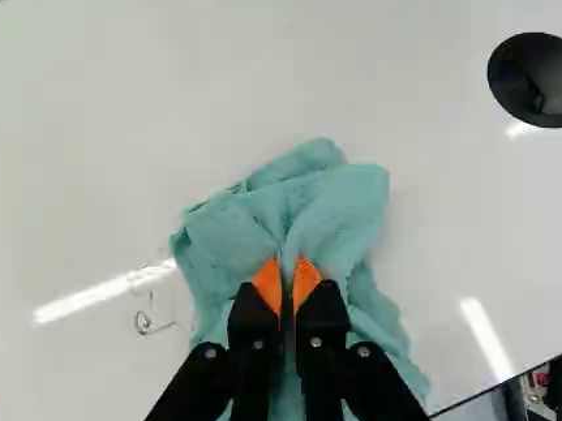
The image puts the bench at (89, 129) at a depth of 0.274 metres.
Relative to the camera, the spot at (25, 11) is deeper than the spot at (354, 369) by 0.197 metres.
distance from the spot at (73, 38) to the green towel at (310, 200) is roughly 0.286 metres
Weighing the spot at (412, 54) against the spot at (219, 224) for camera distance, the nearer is the spot at (219, 224).
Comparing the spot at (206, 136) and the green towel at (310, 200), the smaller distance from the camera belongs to the green towel at (310, 200).
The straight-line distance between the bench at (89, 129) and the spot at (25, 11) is 0.163 metres.
